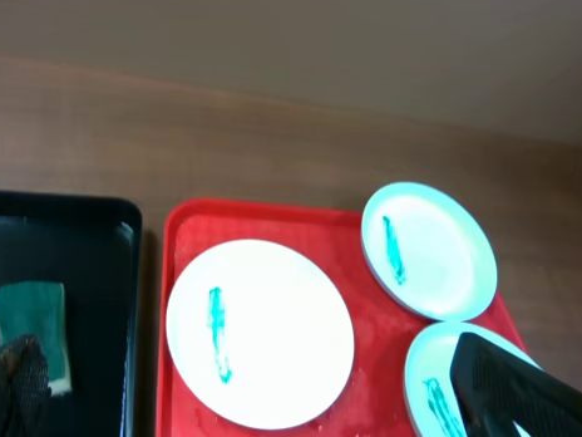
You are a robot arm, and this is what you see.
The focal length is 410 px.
So how far away from us is the white plate located at (267,381) in this picture? 14.7 inches
Relative to where the hand is now, is the red tray located at (320,231) left or right? right
Sideways move to line up with the white plate located at (267,381), please. right: 0.6 inches
